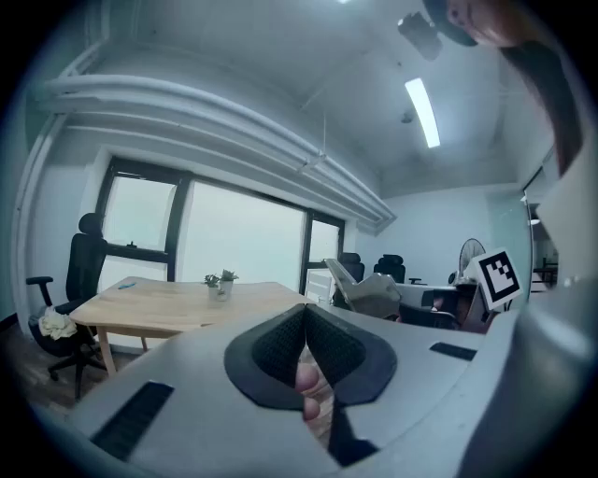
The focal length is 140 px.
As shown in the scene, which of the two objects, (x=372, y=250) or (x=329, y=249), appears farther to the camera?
(x=372, y=250)

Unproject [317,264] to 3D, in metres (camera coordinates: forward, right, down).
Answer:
(2.320, 0.284, 0.461)

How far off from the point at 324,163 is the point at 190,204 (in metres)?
1.494

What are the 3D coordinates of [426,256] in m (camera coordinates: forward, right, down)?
(2.206, 2.472, 0.375)

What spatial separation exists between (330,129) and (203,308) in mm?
2954

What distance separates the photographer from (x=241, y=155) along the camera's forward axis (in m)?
1.282

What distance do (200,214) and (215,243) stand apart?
36.4 centimetres

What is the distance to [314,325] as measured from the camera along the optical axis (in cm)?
9.7

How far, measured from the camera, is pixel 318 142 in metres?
1.863

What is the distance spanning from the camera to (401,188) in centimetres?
276.5

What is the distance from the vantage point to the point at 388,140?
214.4 cm

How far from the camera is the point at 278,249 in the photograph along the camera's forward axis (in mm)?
1954

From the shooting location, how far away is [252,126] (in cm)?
92.8

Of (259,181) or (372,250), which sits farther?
(372,250)

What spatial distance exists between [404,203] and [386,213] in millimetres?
592

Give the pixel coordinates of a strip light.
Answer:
[421,112]

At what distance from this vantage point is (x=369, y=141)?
7.539 ft

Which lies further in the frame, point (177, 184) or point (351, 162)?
point (351, 162)
